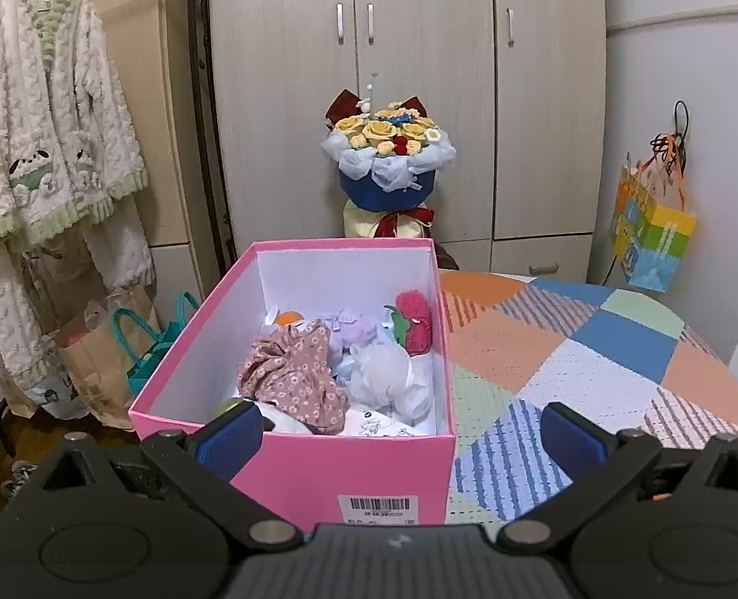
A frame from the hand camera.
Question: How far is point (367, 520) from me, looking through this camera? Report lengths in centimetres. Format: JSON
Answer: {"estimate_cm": 25.3}

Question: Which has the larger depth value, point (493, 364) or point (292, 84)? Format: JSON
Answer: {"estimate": "point (292, 84)"}

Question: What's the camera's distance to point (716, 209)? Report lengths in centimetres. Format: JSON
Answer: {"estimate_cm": 65.2}

